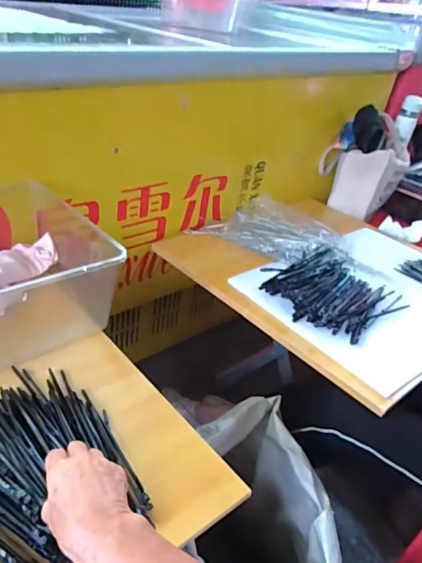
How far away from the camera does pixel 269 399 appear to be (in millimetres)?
820

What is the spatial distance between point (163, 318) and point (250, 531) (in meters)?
0.657

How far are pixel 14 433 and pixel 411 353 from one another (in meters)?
0.654

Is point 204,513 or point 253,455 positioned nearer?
point 204,513

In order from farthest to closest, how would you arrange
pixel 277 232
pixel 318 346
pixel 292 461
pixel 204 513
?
pixel 277 232, pixel 318 346, pixel 292 461, pixel 204 513

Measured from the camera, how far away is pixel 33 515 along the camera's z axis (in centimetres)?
39.4

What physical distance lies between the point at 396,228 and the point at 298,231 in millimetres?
391

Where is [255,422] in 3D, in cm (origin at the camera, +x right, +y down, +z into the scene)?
(7.9, 25.6, 78.6)

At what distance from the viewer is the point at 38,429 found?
0.483m

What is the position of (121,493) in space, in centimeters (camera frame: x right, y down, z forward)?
(-7.5, 18.0, 35.2)

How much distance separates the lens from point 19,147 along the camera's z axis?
98.7cm

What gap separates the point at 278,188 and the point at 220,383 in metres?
0.581

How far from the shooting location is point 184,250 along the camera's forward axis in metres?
1.003

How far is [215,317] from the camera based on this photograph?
1.433 m

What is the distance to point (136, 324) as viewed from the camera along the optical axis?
1.246 meters

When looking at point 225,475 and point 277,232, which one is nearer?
point 225,475

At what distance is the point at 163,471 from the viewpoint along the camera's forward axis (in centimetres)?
49.4

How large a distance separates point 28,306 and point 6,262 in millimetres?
90

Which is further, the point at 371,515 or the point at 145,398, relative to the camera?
the point at 371,515

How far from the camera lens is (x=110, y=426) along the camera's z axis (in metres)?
0.526

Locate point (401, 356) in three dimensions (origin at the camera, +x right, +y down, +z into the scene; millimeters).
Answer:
(323, 132, 781)

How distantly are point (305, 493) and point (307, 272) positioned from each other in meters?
0.419

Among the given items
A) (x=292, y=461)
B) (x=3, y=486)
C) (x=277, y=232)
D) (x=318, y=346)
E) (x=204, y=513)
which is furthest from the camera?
(x=277, y=232)
